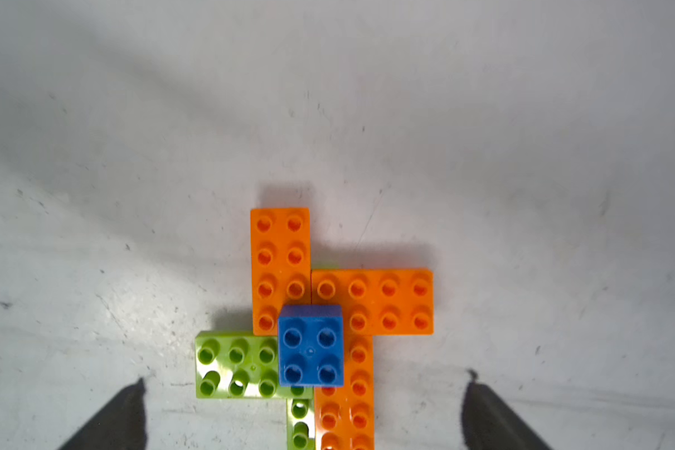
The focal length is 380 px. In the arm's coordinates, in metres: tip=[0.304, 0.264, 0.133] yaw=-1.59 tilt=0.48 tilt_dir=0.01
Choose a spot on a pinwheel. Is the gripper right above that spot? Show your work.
Pinwheel: pixel (326, 357)
Where the gripper would land: (317, 309)
Gap right in the image ≈ 0.004 m
Gap up in the image ≈ -0.020 m
Image right, in the arm's axes = (cos(yaw), sin(yaw)) = (cos(-1.59), sin(-1.59)) = (-0.019, -1.000)
Image up, in the arm's axes = (-sin(yaw), cos(yaw)) = (1.000, -0.019)
Move = gap right × image right + gap up × image up = 0.004 × (-0.019, -1.000) + (-0.020) × (1.000, -0.019) = (-0.020, -0.004) m
Goal = tip + move = (0.304, 0.264) + (-0.020, -0.004) = (0.284, 0.260) m
Length of the move = √((-0.020)² + (-0.004)²) = 0.02040 m
Lined up (within 0.02 m)? 0.02040 ≥ 0.02, so no
